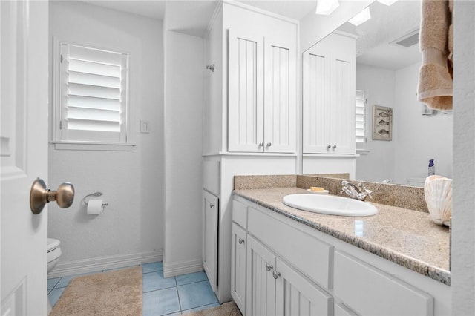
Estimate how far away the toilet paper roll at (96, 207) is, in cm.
198.7
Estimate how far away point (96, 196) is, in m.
2.064
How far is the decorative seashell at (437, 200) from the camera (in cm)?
76.3
